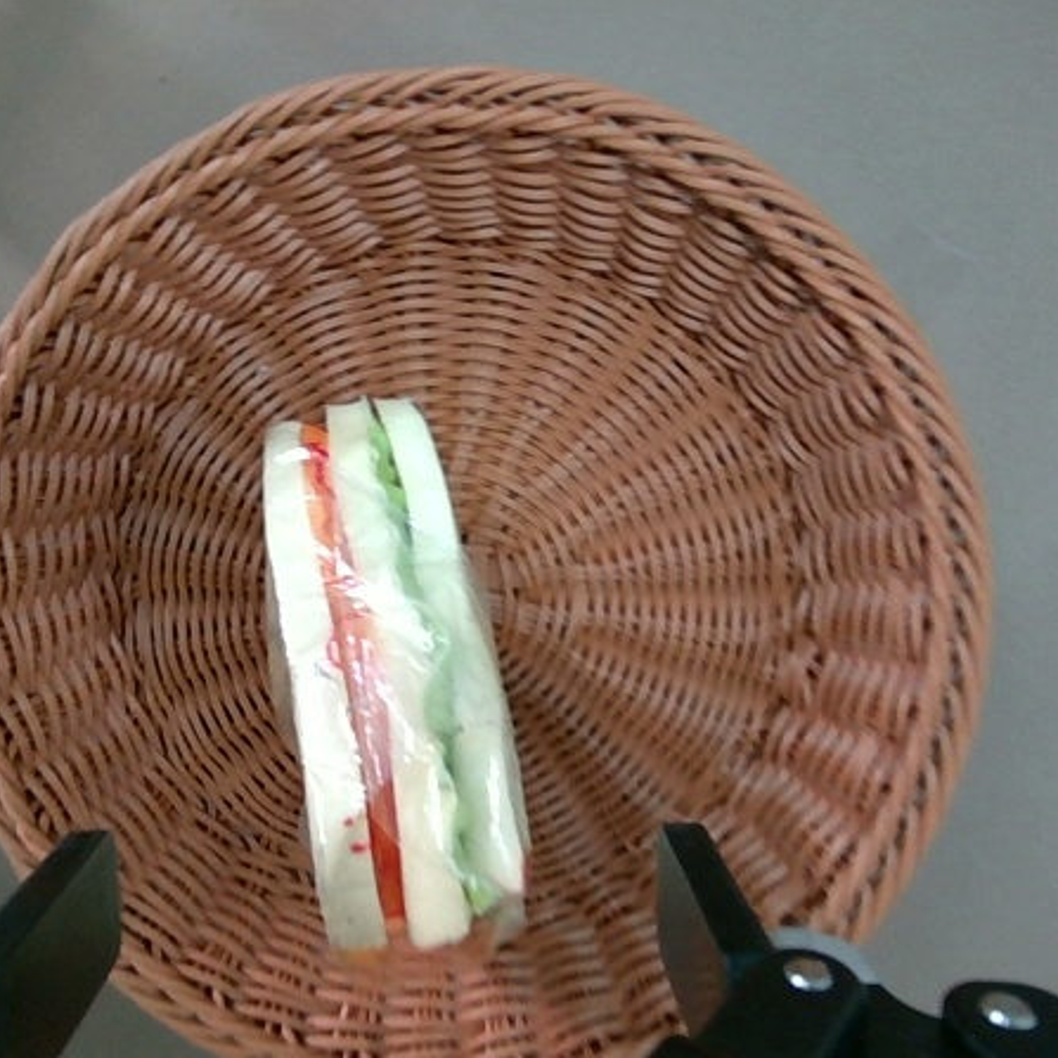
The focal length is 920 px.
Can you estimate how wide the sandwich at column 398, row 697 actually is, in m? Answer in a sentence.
The width of the sandwich at column 398, row 697 is 0.050 m.
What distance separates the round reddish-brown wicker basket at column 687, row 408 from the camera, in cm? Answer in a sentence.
The round reddish-brown wicker basket at column 687, row 408 is at a depth of 28.6 cm.
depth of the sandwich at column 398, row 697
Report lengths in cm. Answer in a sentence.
From where the picture was taken, the sandwich at column 398, row 697 is about 21.1 cm away.
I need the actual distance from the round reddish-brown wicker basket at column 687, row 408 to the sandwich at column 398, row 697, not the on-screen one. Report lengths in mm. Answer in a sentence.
The round reddish-brown wicker basket at column 687, row 408 and the sandwich at column 398, row 697 are 136 mm apart.
